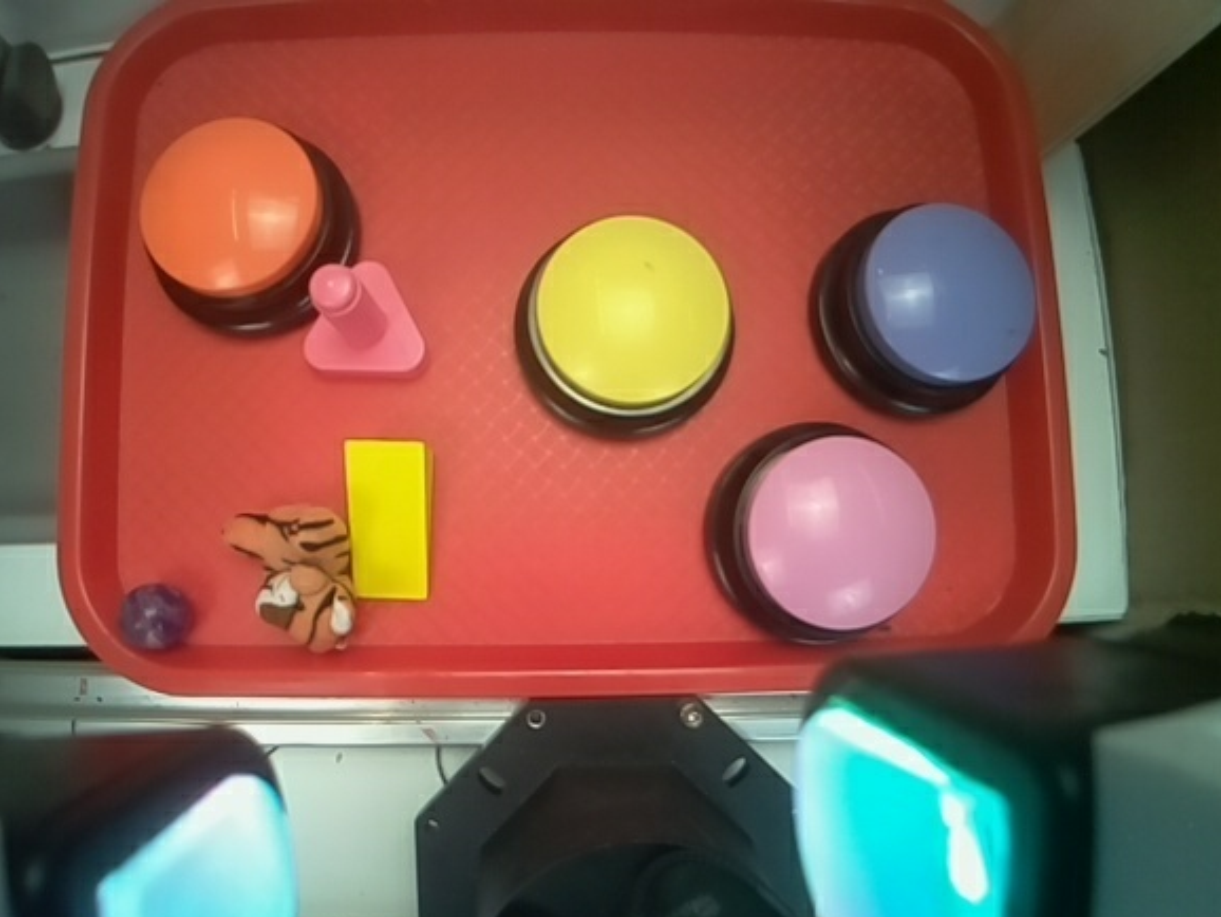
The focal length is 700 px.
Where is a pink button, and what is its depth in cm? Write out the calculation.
Location: (837, 516)
Opposite edges: (840, 436), (840, 630)
Size in pixels = 630 - 436 = 194 px
Actual size ≈ 7.0 cm
Distance = focal length · actual size / size in pixels = 700 · 7.0 / 194 = 25.3 cm
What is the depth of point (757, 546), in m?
0.249
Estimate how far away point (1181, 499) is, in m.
0.268
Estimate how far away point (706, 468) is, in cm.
28.2
